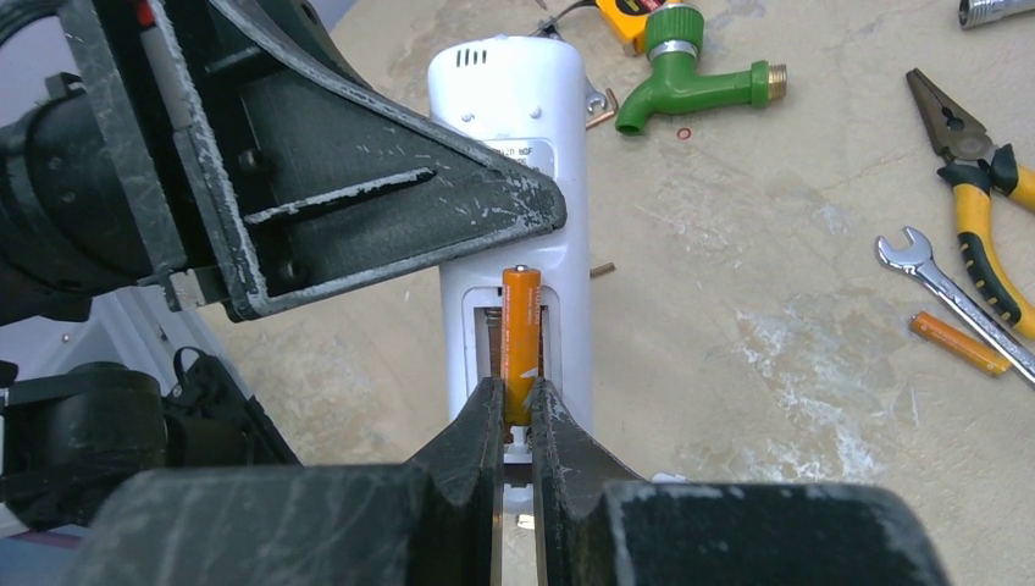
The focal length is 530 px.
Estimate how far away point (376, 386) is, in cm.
38.2
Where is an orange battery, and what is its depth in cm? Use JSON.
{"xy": [522, 280], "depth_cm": 13.6}
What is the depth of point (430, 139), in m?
0.137
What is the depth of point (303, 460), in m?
0.386
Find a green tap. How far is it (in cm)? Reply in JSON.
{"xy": [677, 92], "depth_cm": 34.1}
